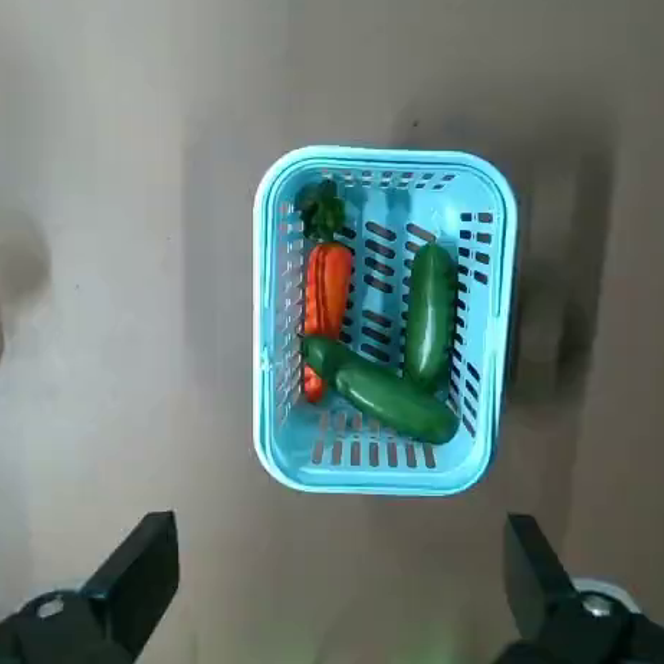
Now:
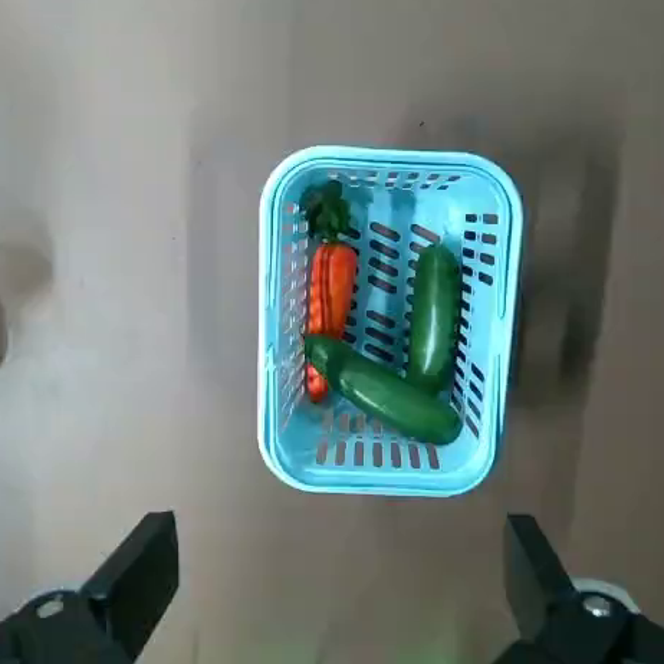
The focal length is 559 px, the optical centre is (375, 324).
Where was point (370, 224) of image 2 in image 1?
[365, 224]
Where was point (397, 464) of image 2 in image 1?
[393, 464]
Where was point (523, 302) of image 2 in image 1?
[519, 301]
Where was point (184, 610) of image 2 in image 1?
[182, 610]
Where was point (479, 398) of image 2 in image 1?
[475, 397]
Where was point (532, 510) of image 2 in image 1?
[531, 510]
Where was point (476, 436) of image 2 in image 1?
[472, 435]
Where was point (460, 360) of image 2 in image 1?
[456, 359]
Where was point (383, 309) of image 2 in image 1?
[379, 309]
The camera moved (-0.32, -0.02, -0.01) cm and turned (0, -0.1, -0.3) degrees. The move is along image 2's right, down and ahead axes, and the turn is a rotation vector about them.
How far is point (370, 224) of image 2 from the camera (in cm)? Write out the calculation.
Same point in image 1: (365, 224)
Lens distortion: small
Corrected for the turn = (365, 224) rotated by (0, 0.1, 0.3) degrees = (366, 224)
Shift in x = 366 - 370 = -4 px, too small to triangulate
Depth by eye ~ 56.5 cm
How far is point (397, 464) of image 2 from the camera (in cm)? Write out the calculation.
Same point in image 1: (393, 464)
Lens distortion: small
Corrected for the turn = (393, 464) rotated by (0, 0.1, 0.3) degrees = (393, 464)
Shift in x = 393 - 397 = -4 px, too small to triangulate
Depth by eye ~ 48.8 cm
